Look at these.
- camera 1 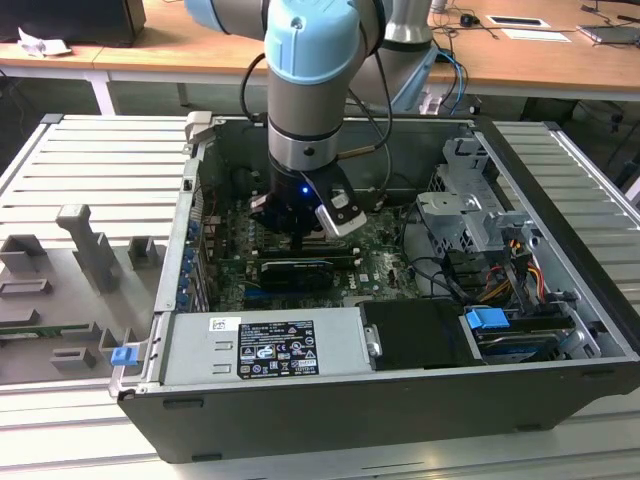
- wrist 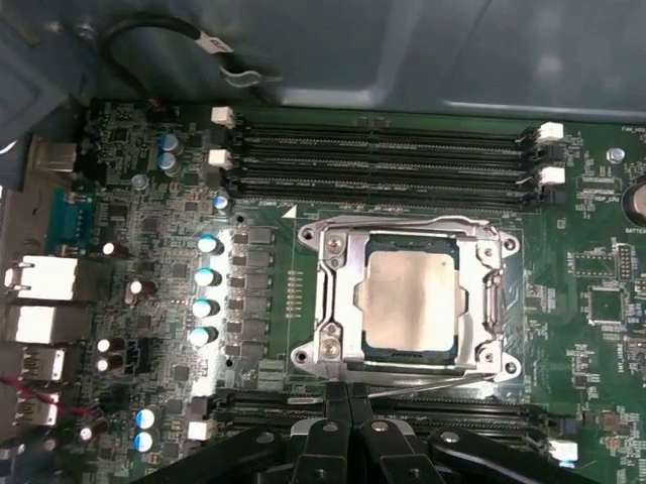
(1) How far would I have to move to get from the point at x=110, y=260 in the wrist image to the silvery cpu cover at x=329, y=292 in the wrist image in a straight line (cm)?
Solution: 10.2
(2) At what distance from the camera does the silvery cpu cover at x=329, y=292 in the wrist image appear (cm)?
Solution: 17.9
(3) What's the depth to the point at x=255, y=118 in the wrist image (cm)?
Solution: 19.4
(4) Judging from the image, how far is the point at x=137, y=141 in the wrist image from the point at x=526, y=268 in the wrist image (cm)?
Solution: 19.5
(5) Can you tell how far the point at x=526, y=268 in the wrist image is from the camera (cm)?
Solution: 18.5
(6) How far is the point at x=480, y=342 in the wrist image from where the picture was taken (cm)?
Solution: 17.5
